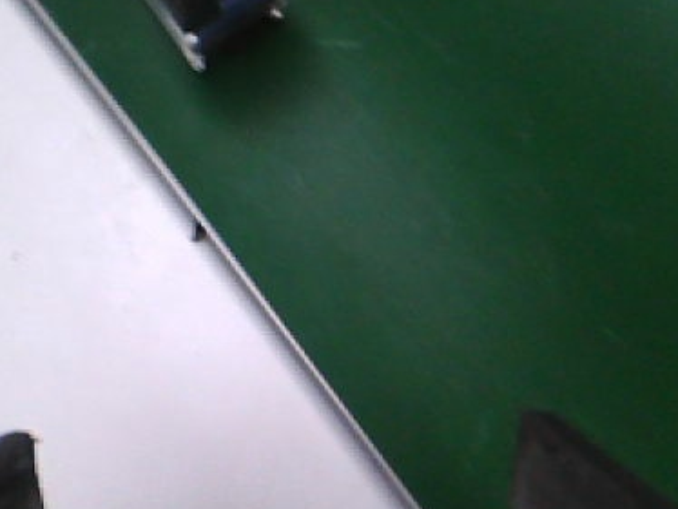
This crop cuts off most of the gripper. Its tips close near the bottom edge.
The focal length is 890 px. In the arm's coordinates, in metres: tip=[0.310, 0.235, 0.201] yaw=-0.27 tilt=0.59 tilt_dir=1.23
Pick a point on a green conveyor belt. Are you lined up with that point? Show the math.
Green conveyor belt: at (506, 178)
Spot straight below the gripper: (266, 471)
Offset right in the picture ≈ 0.066 m
Offset up in the picture ≈ 0.076 m
Picture right, in the arm's axes = (cos(yaw), sin(yaw)) = (cos(-0.27), sin(-0.27)) = (0.964, -0.267)
Picture up, in the arm's axes = (-sin(yaw), cos(yaw)) = (0.267, 0.964)
Move = offset right * picture right + offset up * picture up = 0.066 * (0.964, -0.267) + 0.076 * (0.267, 0.964) = (0.084, 0.056) m
Target = tip + move = (0.310, 0.235) + (0.084, 0.056) = (0.394, 0.291) m
Length of the move = sqrt(0.084^2 + 0.056^2) = 0.101 m
Lined up (within 0.02 m)? 0.101 >= 0.02, so no
